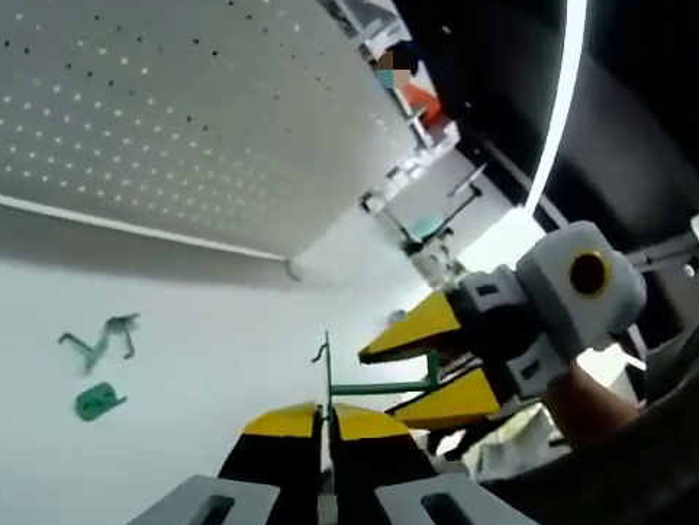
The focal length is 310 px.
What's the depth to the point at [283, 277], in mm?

Roughly 600 millimetres.

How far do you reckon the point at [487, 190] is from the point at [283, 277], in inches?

Roughly 211.6 inches.

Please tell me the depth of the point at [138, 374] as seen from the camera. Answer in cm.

Roughly 23.3 centimetres.

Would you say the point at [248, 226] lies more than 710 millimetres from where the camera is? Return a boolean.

False

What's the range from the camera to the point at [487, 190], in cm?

Roughly 508.6 centimetres.

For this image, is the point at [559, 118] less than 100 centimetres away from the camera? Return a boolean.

False

